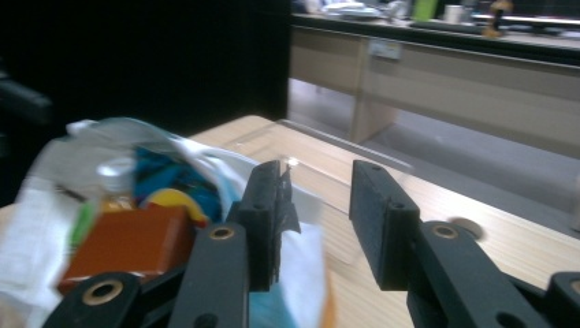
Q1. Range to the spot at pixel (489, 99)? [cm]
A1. 135 centimetres

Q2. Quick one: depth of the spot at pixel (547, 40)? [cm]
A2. 129 centimetres

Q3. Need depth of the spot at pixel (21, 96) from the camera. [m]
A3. 0.25 metres

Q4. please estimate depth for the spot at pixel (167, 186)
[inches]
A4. 9 inches

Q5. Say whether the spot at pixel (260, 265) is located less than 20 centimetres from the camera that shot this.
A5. yes

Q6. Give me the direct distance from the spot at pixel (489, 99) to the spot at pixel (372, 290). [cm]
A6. 137 centimetres

